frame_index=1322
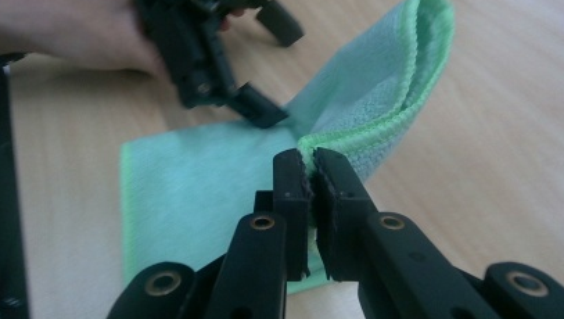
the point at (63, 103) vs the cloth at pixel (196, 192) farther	point at (63, 103)
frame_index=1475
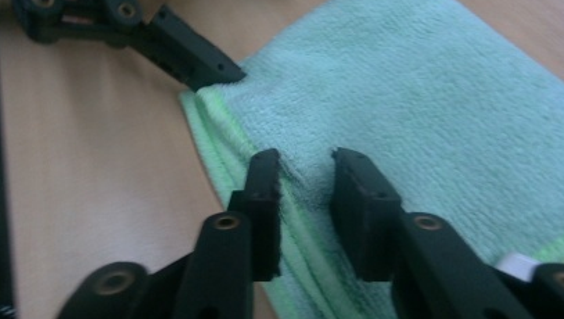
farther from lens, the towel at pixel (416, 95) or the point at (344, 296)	towel at pixel (416, 95)
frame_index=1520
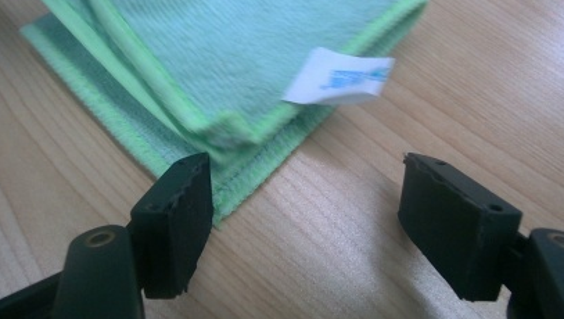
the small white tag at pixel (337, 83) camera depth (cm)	9.7
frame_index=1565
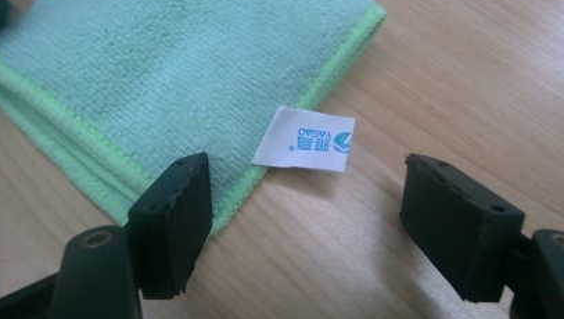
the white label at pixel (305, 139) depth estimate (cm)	11.0
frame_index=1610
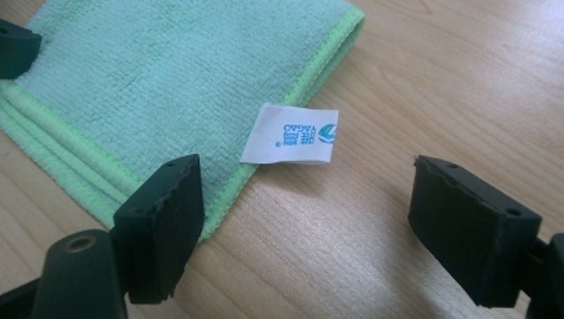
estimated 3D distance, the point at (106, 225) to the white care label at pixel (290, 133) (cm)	6.5
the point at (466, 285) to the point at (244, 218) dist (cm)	6.8
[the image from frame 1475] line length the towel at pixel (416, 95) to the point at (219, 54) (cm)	8.6
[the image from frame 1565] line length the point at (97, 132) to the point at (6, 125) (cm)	4.7
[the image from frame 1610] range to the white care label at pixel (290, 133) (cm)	9.5
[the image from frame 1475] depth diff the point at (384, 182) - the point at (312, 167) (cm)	-2.4
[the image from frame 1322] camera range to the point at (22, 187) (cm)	20.4
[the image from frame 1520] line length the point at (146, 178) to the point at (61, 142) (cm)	4.0
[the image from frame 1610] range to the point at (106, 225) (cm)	9.5
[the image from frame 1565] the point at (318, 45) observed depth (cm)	10.2
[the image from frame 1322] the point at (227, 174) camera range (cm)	20.8
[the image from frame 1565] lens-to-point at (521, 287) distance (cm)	6.0
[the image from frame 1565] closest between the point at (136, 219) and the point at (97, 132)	point at (136, 219)
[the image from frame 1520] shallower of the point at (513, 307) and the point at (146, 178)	point at (513, 307)
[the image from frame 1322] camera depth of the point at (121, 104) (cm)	24.2
